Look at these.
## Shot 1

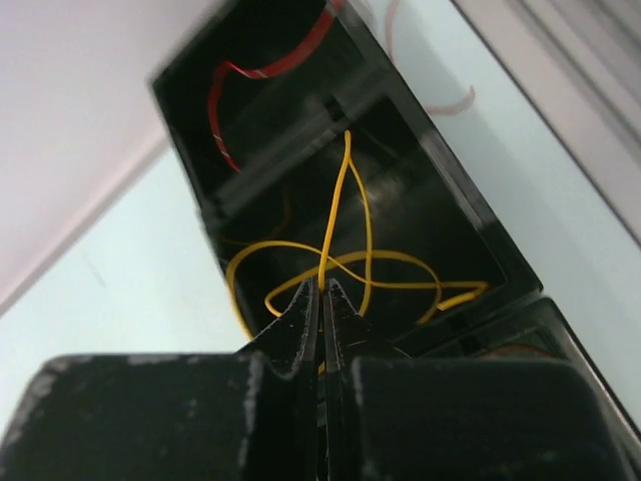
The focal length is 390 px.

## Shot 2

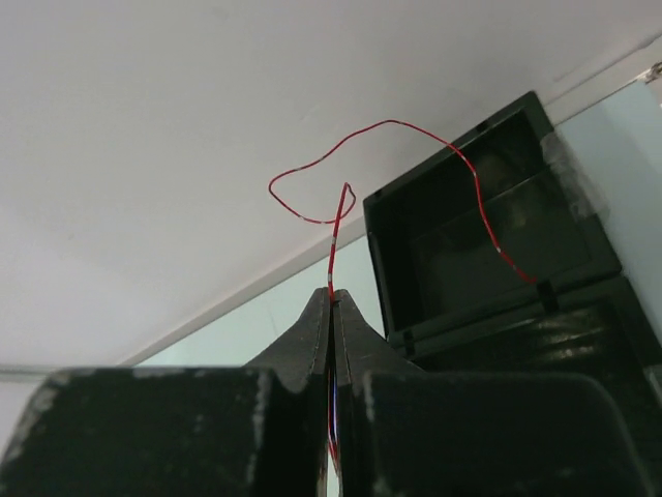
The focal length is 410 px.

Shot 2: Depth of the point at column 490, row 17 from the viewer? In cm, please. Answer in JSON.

{"estimate_cm": 25.8}

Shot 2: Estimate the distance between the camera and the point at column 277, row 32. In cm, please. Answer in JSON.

{"estimate_cm": 25.3}

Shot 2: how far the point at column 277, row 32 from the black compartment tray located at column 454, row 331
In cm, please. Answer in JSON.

{"estimate_cm": 21.4}

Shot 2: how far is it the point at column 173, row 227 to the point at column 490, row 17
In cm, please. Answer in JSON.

{"estimate_cm": 35.1}

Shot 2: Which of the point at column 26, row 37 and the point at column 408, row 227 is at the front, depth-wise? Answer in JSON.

{"estimate": "point at column 26, row 37"}

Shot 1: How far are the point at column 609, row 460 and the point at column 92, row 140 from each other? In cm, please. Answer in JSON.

{"estimate_cm": 43.9}

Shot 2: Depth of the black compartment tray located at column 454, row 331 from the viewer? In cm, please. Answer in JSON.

{"estimate_cm": 23.7}

